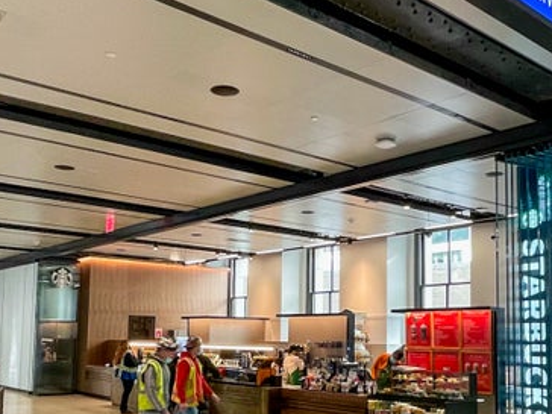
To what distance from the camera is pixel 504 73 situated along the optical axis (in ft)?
17.9

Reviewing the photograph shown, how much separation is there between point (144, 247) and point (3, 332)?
5702 millimetres

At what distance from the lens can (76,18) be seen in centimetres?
465

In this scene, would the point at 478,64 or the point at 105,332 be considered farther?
the point at 105,332

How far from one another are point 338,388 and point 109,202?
4.38 m

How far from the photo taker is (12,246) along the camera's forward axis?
1645 centimetres

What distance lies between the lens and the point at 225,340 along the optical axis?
50.2ft

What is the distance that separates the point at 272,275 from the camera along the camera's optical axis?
1815 centimetres

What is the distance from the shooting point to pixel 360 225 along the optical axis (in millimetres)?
12357

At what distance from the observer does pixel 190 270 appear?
1892 cm

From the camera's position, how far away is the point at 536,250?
20.9 ft

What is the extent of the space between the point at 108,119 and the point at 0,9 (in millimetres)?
2310

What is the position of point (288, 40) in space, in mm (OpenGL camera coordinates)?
(91, 1117, -4863)

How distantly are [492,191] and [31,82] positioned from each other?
19.6 feet

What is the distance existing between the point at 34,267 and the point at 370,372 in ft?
32.0

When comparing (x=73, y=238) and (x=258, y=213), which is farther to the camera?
(x=73, y=238)

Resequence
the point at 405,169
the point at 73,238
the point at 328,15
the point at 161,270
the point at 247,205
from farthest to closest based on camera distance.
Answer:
the point at 161,270 > the point at 73,238 > the point at 247,205 > the point at 405,169 > the point at 328,15

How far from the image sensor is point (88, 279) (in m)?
17.2

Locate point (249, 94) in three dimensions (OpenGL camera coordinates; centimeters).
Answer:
(-21, 92, -599)

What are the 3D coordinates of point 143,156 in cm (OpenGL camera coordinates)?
(-144, 54, -801)

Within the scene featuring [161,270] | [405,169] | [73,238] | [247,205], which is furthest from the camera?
[161,270]

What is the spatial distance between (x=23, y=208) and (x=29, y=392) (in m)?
6.89

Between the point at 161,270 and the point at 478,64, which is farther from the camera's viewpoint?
the point at 161,270
